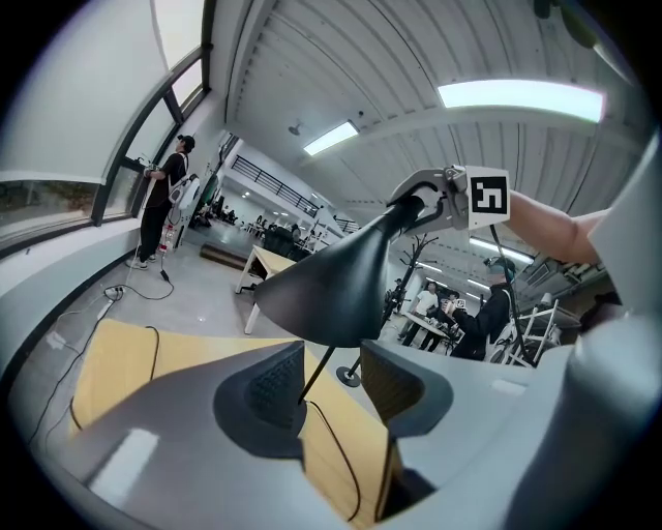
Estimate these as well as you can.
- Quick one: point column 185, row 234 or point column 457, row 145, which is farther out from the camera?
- Point column 185, row 234 is further.
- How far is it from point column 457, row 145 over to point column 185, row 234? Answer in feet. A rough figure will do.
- Best guess: 16 ft.
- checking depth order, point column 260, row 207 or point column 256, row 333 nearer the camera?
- That would be point column 256, row 333.
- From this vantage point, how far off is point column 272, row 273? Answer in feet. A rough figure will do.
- Approximately 4 ft.
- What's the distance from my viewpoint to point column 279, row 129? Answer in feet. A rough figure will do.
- Maybe 8 ft.
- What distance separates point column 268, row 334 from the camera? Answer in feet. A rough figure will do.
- The depth is 5 ft.
